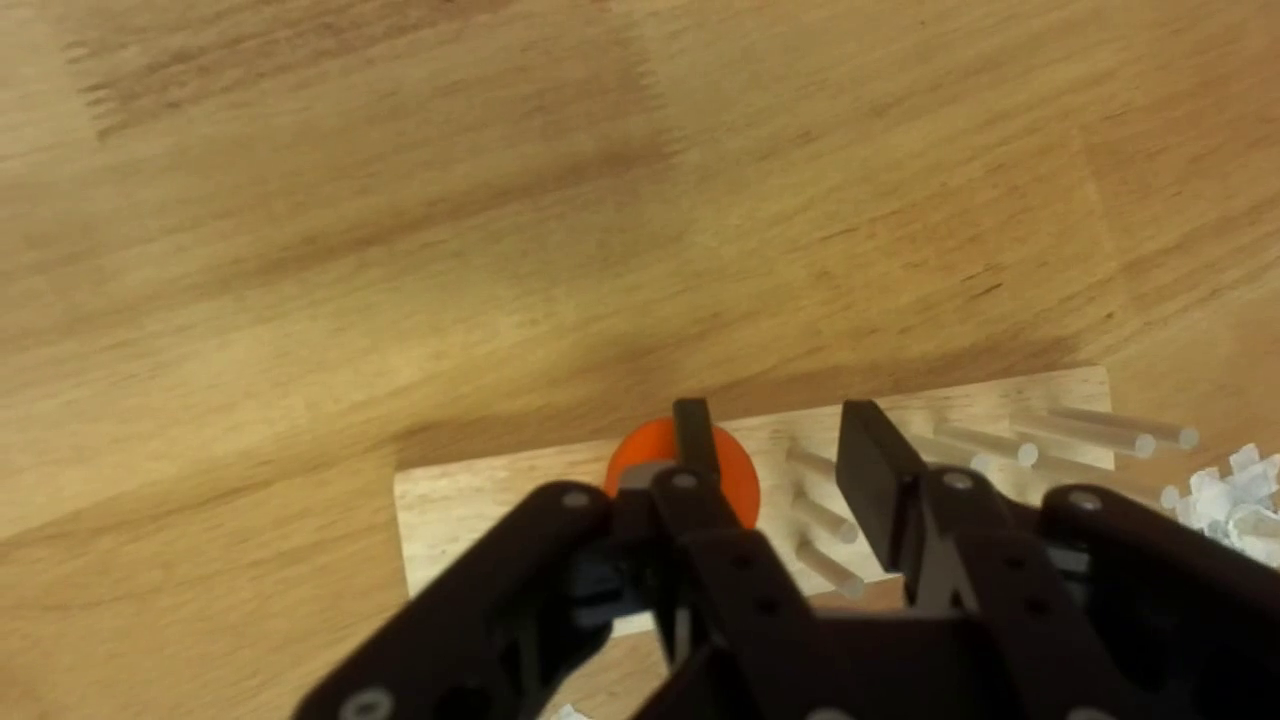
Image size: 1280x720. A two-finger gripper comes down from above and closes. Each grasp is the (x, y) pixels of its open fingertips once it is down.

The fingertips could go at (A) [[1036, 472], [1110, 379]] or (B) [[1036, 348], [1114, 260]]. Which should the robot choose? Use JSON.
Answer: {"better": "A", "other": "misses"}

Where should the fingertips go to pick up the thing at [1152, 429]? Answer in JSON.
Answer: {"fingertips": [[1067, 374], [1079, 468]]}

